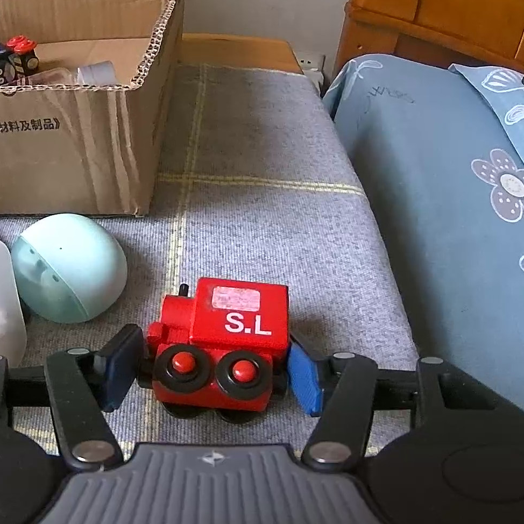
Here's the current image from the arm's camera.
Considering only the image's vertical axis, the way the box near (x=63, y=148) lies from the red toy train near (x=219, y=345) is up.
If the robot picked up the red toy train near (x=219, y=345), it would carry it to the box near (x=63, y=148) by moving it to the left in the frame.
